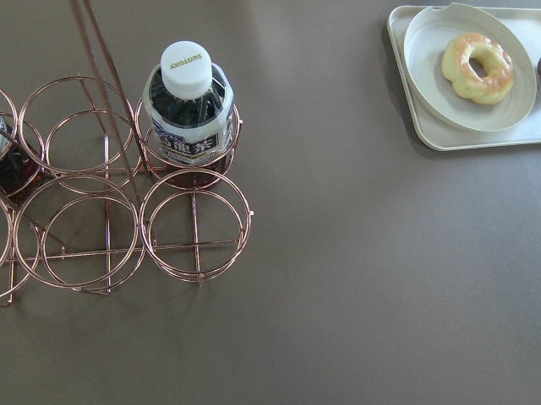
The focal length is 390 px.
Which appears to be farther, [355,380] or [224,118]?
[355,380]

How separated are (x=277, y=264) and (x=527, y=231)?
1.083 feet

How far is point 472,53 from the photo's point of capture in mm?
533

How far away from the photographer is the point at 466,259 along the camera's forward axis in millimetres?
474

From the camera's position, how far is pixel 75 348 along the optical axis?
370 mm

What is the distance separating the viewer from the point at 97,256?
397 mm

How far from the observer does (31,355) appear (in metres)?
0.362

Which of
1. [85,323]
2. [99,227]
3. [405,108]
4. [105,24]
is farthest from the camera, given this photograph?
[405,108]

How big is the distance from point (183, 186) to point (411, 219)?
273 mm

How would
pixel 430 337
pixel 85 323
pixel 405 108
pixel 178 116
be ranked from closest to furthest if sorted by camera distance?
1. pixel 178 116
2. pixel 85 323
3. pixel 430 337
4. pixel 405 108

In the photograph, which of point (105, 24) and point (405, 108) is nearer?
point (105, 24)

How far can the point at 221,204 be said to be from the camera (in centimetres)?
43.5

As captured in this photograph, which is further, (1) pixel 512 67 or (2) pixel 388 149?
(1) pixel 512 67

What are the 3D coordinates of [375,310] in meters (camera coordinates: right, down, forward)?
(0.116, 0.118, 0.435)

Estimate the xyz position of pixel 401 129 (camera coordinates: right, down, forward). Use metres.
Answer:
(0.169, -0.097, 0.508)

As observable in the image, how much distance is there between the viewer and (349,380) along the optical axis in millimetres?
409

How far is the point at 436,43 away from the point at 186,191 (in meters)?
0.418

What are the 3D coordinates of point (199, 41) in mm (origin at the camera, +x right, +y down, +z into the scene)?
(-89, -202, 486)

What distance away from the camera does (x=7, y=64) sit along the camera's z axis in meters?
0.431

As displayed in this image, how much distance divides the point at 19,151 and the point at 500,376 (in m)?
0.540

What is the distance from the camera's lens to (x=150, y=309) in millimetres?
392

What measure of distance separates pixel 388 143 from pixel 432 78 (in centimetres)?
12.4

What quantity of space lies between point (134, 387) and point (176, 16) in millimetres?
425
